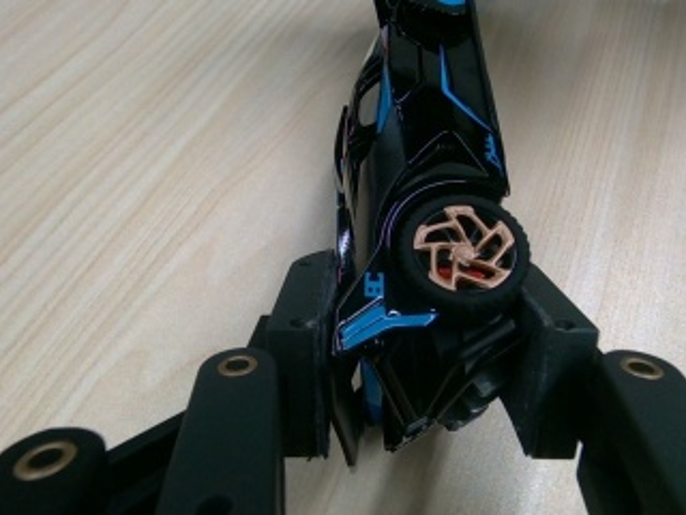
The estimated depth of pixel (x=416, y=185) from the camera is 8.4 cm.
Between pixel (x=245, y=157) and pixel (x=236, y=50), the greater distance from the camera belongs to pixel (x=236, y=50).
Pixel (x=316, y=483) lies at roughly 12.1 cm from the camera.
